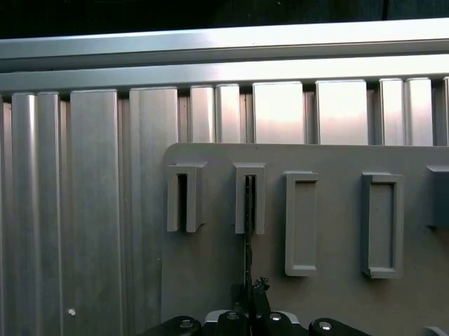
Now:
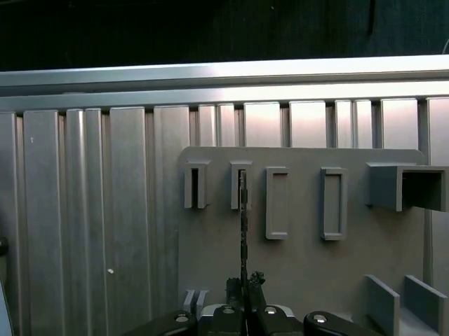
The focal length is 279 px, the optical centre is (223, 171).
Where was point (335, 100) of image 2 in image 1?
[380, 79]
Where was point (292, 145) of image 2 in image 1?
[321, 142]
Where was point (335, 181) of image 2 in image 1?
[385, 193]
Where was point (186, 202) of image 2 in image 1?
[170, 222]
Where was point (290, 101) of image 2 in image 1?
[317, 81]
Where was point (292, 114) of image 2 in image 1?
[319, 99]
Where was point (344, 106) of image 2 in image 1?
[393, 88]
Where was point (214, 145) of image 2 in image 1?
[211, 141]
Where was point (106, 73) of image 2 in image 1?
[66, 43]
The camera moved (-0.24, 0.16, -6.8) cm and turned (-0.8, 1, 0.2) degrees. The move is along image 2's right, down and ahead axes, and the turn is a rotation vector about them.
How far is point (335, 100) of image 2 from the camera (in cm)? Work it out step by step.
Same point in image 1: (380, 79)
Lens distortion: small
With the camera's turn undone = (380, 79) rotated by (0.8, -1, -0.2) degrees = (374, 75)
Parallax in x = 374 − 335 = 39 px
Pixels from centre = 374 − 223 = 151 px
Depth = (focal length × move right − pixels from centre × move ahead) / parallax = (279 × (-0.24) − 151 × (-6.8)) / 39 = (-66.96 − (-1026.8)) / 39 = 959.84 / 39 = 24.6 cm
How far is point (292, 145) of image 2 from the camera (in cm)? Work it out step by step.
Same point in image 1: (321, 142)
Lens distortion: small
With the camera's turn undone = (321, 142) rotated by (0.8, -1, -0.2) degrees = (316, 138)
Parallax in x = 316 − 292 = 24 px
Pixels from centre = 316 − 223 = 93 px
Depth = (focal length × move right − pixels from centre × move ahead) / parallax = (279 × (-0.24) − 93 × (-6.8)) / 24 = (-66.96 − (-632.4)) / 24 = 565.44 / 24 = 23.6 cm
